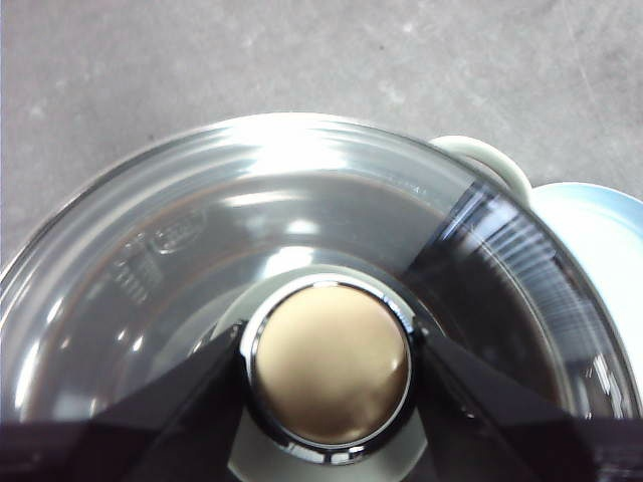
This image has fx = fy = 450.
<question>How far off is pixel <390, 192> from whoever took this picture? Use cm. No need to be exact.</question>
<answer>21</answer>
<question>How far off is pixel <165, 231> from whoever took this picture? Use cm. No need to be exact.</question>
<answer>19</answer>
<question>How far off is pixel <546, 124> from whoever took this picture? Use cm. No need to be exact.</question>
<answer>42</answer>
